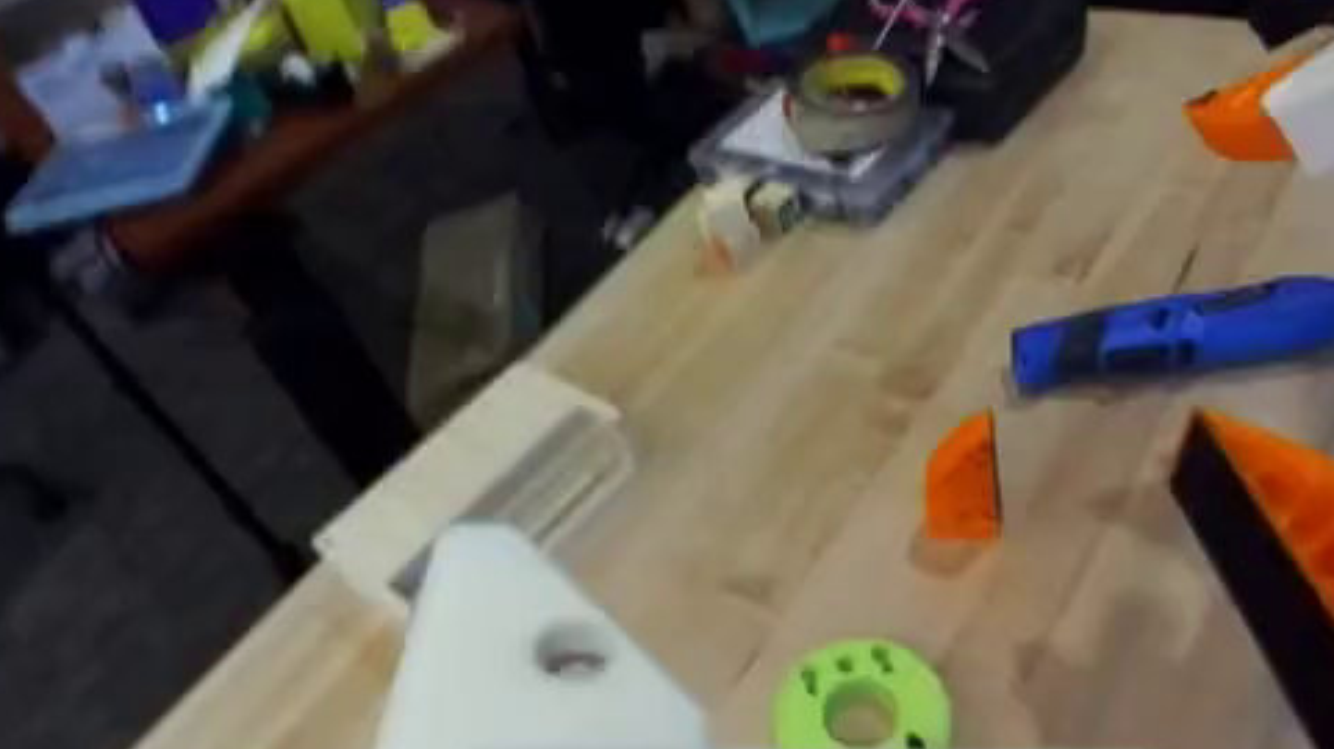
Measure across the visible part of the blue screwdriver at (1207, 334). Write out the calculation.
Actual span: about 4.3 cm
Endpoints: (1202, 296), (1213, 367)
Apparent span = sqrt((1213 - 1202)^2 + (367 - 296)^2) = 72 px
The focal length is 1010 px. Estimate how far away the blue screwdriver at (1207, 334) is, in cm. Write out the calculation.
Distance from the camera = focal length * actual span / apparent span = 1010 * 4.3 / 72 = 60.3 cm
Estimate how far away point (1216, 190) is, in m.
0.738
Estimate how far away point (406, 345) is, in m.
2.367
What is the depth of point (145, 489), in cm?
225.6
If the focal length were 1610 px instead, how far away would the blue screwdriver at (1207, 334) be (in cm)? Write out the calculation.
Distance from the camera = focal length * actual span / apparent span = 1610 * 4.3 / 72 = 96.2 cm
